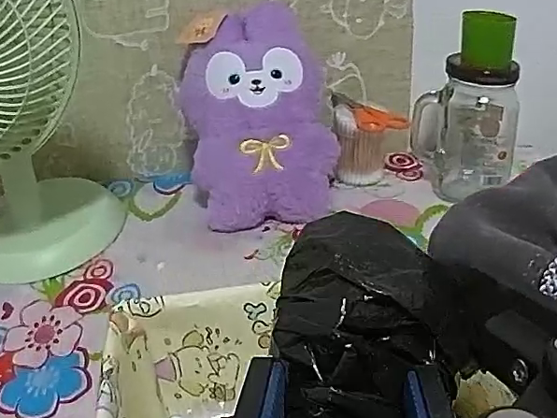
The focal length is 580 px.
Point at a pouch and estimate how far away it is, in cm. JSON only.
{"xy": [549, 221], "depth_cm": 12.8}
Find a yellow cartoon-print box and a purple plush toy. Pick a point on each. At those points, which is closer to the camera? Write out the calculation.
Yellow cartoon-print box: pixel (184, 352), depth: about 30.1 cm
Purple plush toy: pixel (261, 127), depth: about 50.4 cm
Compare the depths: 30.1 < 50.4
Answer: yellow cartoon-print box
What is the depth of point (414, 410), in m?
0.09
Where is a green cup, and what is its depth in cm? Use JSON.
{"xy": [489, 39], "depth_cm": 49.3}
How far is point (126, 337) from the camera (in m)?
0.27
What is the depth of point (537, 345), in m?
0.10
